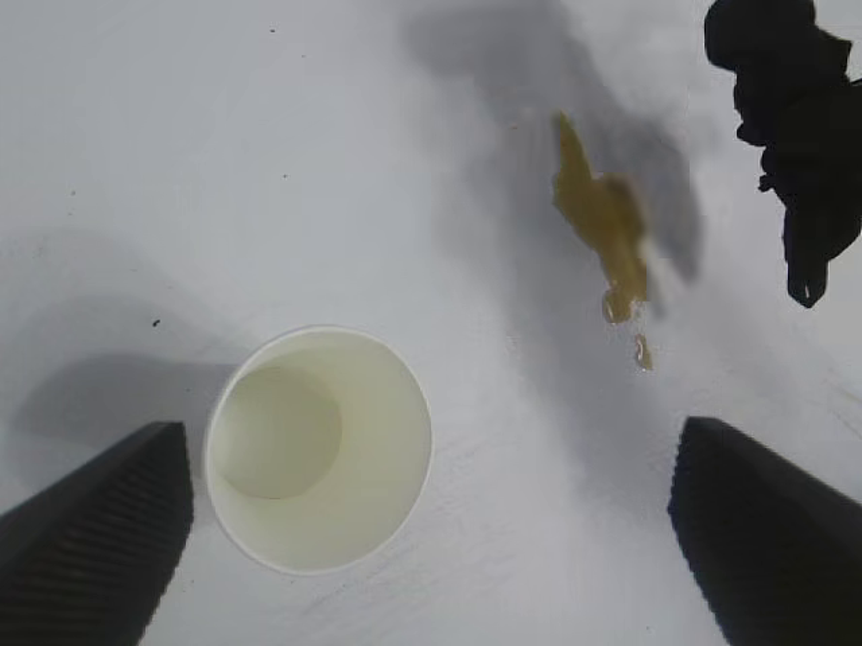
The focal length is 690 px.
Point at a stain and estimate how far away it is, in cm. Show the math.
Position in the image: (600, 207)
Opposite edges: (557, 118), (641, 304)
Size in pixels = √((641 - 557)² + (304 - 118)²) = 204 px
Actual size ≈ 10.8 cm
Distance from the camera = focal length × actual size / size in pixels = 690 × 10.8 / 204 = 36.5 cm
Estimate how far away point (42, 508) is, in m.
0.09
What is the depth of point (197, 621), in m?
0.26
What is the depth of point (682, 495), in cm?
12.2
